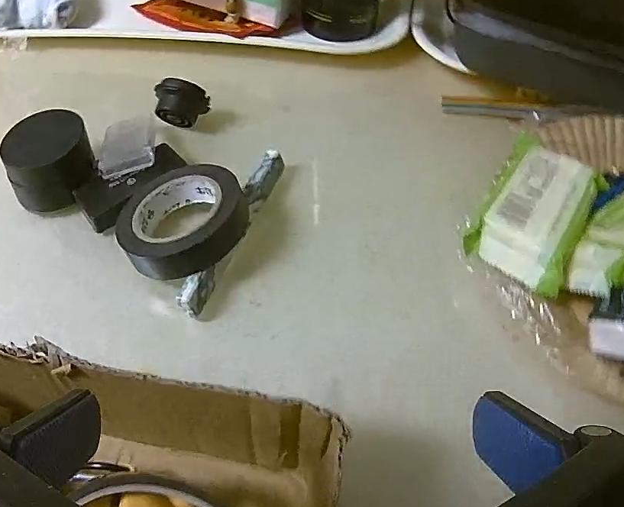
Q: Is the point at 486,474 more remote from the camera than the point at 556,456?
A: Yes
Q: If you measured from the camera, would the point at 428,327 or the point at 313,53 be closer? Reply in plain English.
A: Comparing the point at 428,327 with the point at 313,53, the nearer to the camera is the point at 428,327.
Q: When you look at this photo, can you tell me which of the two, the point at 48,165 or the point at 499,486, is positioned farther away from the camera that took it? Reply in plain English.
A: Given the point at 48,165 and the point at 499,486, the farther one from the lens is the point at 48,165.
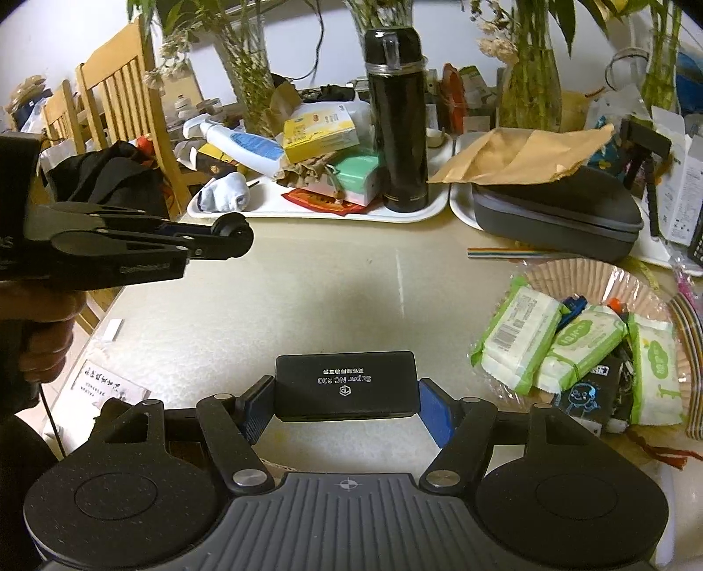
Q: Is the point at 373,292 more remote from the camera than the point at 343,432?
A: Yes
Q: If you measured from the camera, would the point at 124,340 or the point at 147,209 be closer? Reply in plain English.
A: Comparing the point at 124,340 with the point at 147,209, the nearer to the camera is the point at 124,340.
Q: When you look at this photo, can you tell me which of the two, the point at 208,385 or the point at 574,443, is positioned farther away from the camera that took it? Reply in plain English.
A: Given the point at 208,385 and the point at 574,443, the farther one from the lens is the point at 208,385.
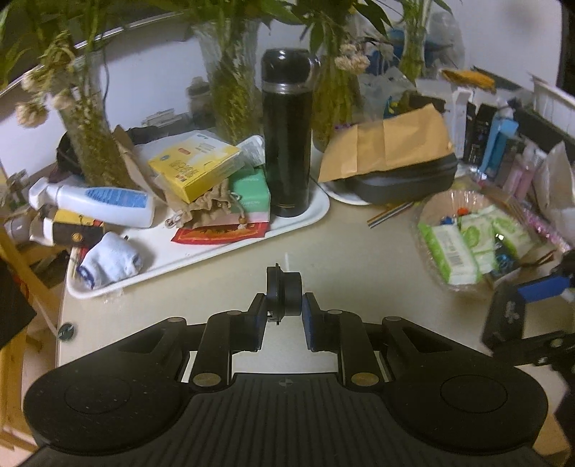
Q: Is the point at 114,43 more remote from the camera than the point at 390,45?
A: No
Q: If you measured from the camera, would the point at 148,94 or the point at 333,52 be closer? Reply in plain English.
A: Comparing the point at 148,94 with the point at 333,52, the nearer to the camera is the point at 333,52.
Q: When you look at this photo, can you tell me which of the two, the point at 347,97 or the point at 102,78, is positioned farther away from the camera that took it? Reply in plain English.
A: Given the point at 347,97 and the point at 102,78, the farther one from the lens is the point at 102,78.
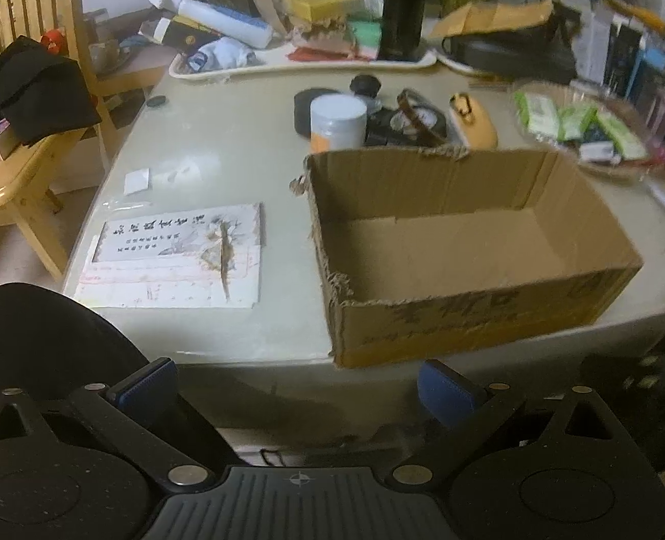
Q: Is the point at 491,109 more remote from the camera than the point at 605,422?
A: Yes
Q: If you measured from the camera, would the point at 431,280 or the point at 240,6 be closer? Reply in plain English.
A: Comparing the point at 431,280 with the point at 240,6, the nearer to the camera is the point at 431,280.
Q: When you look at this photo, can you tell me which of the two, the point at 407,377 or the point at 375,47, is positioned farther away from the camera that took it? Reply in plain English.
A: Given the point at 407,377 and the point at 375,47, the farther one from the lens is the point at 375,47.
